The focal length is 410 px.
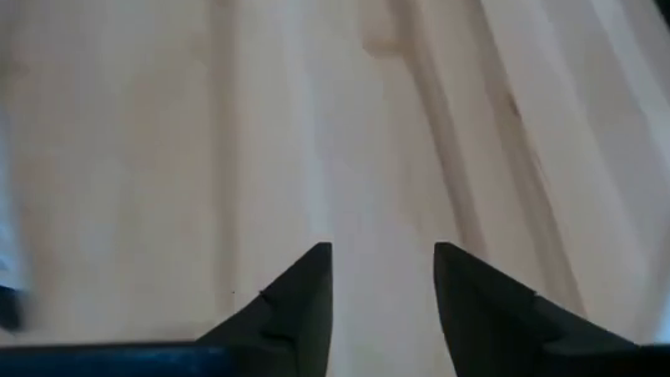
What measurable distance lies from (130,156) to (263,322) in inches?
6.60

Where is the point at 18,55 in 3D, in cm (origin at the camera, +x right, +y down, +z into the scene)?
(-16.7, -7.0, 22.0)

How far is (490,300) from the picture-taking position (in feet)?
0.236

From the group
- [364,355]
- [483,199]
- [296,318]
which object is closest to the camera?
[296,318]

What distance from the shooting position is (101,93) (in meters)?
0.215

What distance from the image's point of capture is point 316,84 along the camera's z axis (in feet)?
0.754

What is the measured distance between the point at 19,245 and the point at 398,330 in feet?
0.549

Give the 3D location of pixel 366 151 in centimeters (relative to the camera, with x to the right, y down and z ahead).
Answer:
(1.7, -1.9, 21.4)

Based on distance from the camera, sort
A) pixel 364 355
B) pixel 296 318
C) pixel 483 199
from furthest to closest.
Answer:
pixel 483 199 → pixel 364 355 → pixel 296 318

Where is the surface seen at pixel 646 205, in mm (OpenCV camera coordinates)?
(174, 9, 216)

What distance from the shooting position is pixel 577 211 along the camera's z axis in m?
0.210

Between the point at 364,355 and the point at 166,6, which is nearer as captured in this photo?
the point at 364,355

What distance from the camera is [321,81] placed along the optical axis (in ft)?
0.758

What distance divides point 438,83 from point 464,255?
0.550 ft

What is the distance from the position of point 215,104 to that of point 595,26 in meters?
0.263

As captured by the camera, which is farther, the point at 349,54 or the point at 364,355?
the point at 349,54

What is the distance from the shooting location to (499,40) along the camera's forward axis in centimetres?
26.0

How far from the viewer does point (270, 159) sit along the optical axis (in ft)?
0.677

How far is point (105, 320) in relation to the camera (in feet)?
0.542

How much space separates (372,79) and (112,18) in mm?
152

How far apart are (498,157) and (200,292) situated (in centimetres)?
16.7

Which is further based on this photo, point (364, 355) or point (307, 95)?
point (307, 95)

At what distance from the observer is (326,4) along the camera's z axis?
257 millimetres
